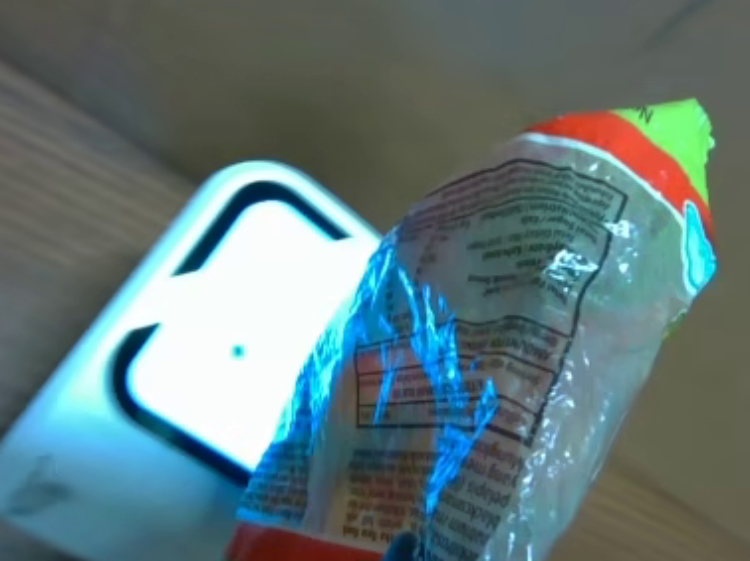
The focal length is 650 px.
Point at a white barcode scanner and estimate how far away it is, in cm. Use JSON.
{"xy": [124, 458], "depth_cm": 16.8}
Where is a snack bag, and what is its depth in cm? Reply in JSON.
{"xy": [475, 373], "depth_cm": 9.4}
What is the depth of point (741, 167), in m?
0.248
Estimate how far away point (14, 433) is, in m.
0.162
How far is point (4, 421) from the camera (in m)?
0.205
